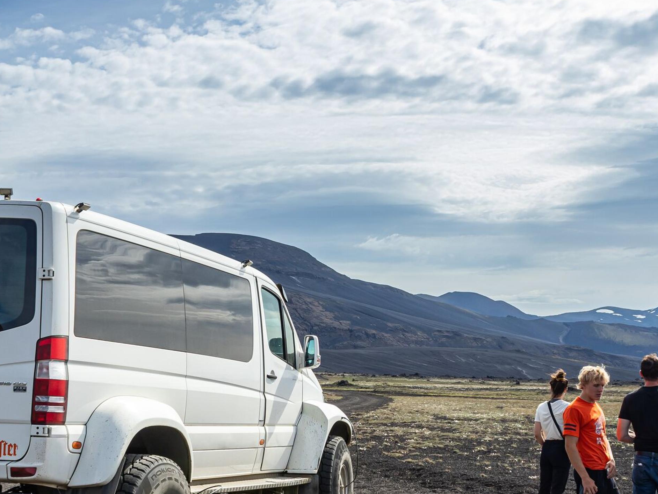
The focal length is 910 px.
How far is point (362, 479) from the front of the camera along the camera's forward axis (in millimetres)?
16963

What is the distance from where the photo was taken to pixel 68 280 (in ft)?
22.4

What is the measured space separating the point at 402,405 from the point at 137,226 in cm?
4207

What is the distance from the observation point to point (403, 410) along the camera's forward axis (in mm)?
43283

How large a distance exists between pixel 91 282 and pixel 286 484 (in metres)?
3.71

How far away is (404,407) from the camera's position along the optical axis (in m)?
46.2

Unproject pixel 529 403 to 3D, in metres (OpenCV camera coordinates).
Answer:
(13.13, 10.29, 58.69)

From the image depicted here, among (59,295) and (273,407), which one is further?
(273,407)

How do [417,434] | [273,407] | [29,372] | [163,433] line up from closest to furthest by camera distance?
[29,372]
[163,433]
[273,407]
[417,434]

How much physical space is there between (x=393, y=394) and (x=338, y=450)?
186 feet

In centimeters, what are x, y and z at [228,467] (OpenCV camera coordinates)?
(-96, 213, 877)

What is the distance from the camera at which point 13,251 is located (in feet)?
22.6

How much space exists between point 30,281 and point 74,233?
0.50m

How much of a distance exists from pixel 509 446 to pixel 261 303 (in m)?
16.7

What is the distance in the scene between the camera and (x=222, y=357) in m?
8.75

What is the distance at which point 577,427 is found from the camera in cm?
809

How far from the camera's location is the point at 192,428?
26.6 feet

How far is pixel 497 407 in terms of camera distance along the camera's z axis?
166 ft

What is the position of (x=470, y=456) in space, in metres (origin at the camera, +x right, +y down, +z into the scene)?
(3.45, 5.10, 21.80)

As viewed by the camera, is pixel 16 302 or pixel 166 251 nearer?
pixel 16 302

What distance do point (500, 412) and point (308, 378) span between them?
35244mm

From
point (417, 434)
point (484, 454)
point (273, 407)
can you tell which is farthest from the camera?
point (417, 434)
